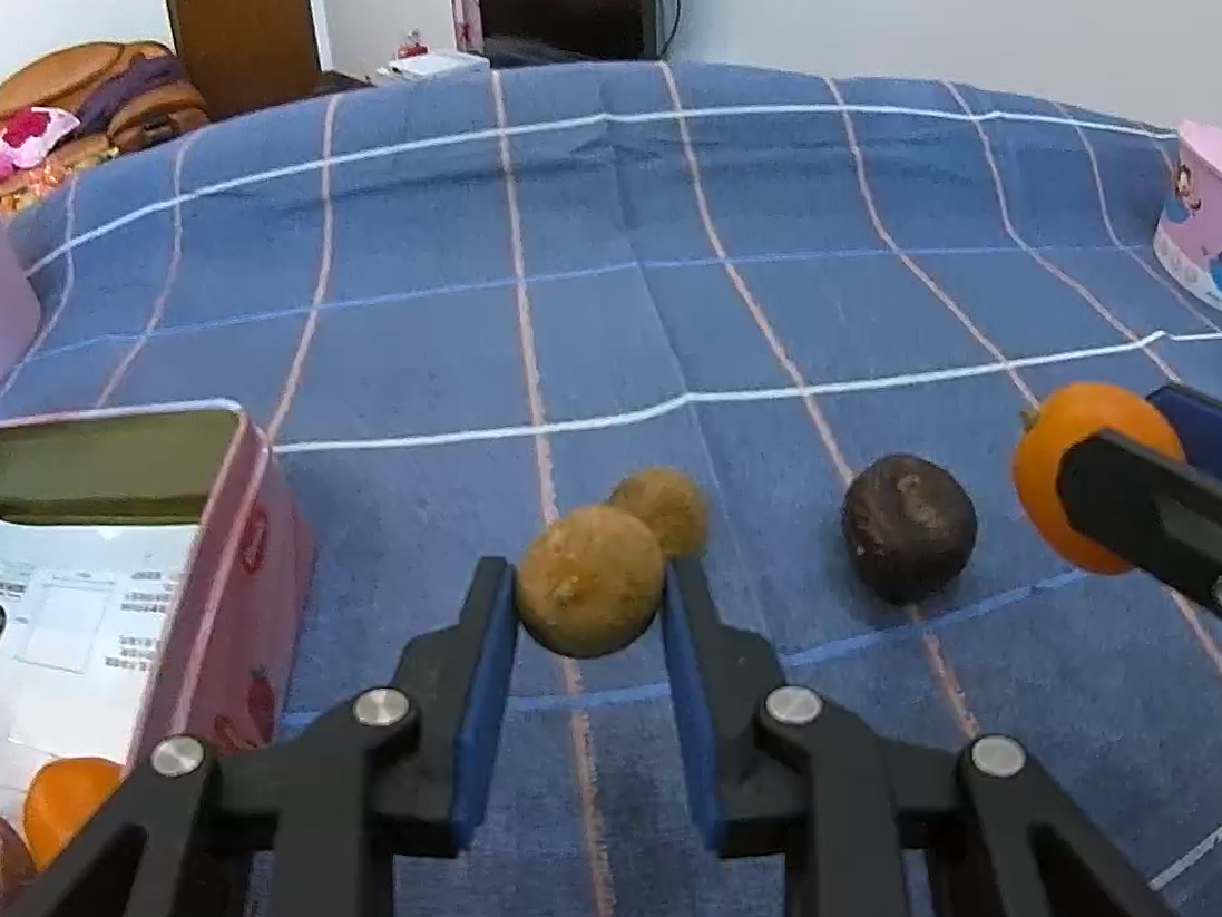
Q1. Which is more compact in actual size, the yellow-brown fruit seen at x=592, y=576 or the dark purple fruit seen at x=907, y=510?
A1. The yellow-brown fruit

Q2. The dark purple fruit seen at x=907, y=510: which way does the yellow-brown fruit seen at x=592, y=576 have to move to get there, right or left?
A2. Right

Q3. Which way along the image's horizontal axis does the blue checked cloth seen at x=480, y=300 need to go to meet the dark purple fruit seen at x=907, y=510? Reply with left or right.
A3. Right

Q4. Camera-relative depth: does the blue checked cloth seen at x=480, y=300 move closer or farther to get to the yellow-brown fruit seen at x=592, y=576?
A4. Closer

